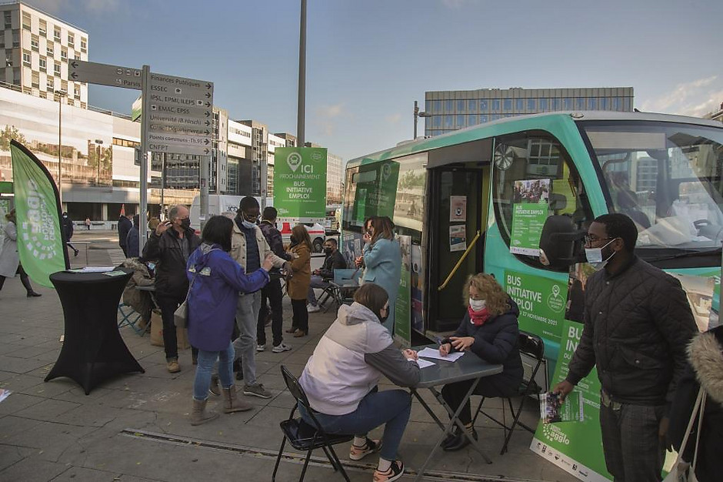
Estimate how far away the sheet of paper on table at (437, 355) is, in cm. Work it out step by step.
Edges: (417, 351), (460, 357)
Real size ≈ 33.0 cm
Size in pixels = √((460 - 417)² + (357 - 351)²) = 43 px
Focal length ≈ 490 px
Depth = focal length · real size / size in pixels = 490 · 33.0 / 43 = 376.0 cm
